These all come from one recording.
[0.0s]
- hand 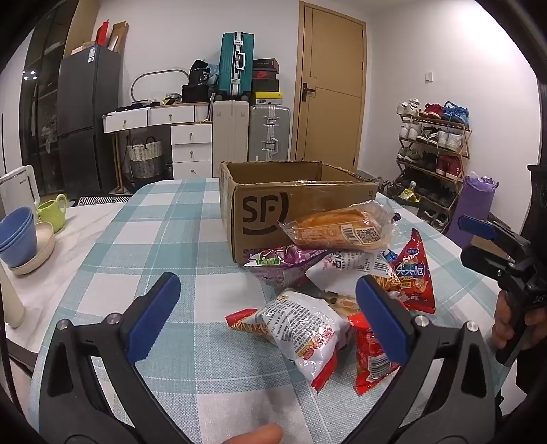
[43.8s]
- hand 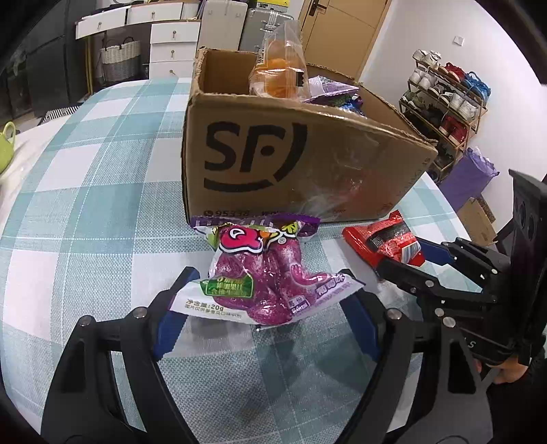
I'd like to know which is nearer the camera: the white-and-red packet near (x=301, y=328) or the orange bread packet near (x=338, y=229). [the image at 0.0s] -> It looks like the white-and-red packet is nearer.
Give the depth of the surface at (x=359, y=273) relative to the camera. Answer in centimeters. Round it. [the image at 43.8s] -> It's roughly 21 centimetres from the lens.
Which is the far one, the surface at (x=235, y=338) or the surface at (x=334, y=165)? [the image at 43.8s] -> The surface at (x=334, y=165), by depth.
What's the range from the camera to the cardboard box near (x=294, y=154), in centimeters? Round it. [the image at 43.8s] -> The cardboard box near (x=294, y=154) sits about 15 centimetres away.
